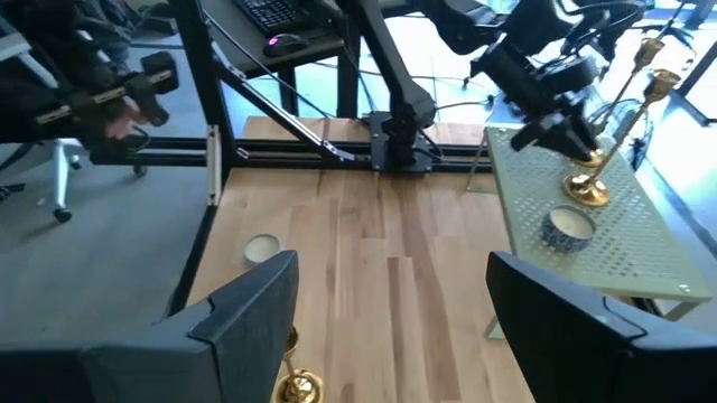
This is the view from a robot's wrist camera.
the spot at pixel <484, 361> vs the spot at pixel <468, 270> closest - The spot at pixel <484, 361>
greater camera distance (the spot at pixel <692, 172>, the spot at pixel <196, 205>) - The spot at pixel <692, 172>
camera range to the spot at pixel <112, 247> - 1.63m
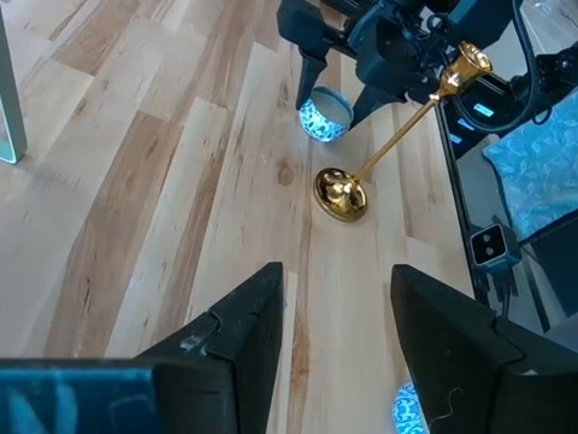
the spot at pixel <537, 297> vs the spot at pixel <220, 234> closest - The spot at pixel <220, 234>
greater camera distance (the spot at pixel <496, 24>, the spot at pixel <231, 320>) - The spot at pixel <496, 24>
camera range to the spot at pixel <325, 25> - 0.37m
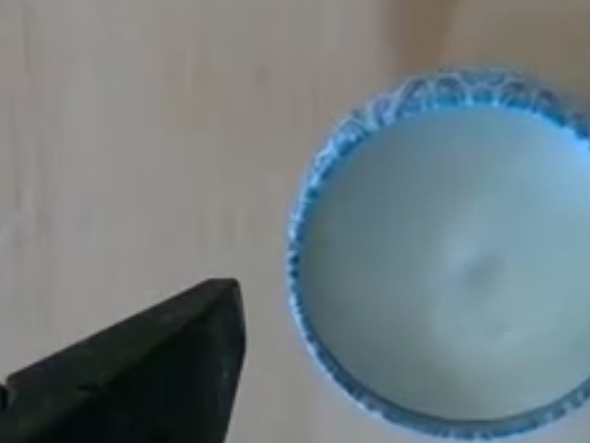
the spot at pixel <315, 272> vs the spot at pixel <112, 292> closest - The spot at pixel <315, 272>
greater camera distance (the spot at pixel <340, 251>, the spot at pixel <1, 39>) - The spot at pixel <1, 39>
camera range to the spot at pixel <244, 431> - 0.18m
